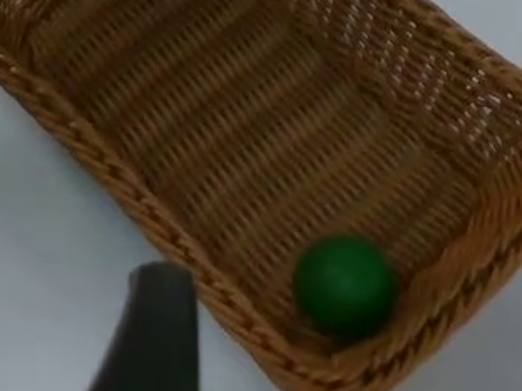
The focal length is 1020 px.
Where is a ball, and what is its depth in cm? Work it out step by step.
Location: (347, 283)
Opposite edges: (310, 320), (384, 253)
Span in pixels = √((384 - 310)² + (320 - 253)²) = 100 px
Physical span ≈ 4.6 cm
Depth = focal length · physical span / span in pixels = 1020 · 4.6 / 100 = 46.9 cm
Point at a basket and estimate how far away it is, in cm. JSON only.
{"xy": [84, 134], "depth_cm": 46.9}
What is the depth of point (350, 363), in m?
0.410
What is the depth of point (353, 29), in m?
0.538
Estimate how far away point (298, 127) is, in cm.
52.8
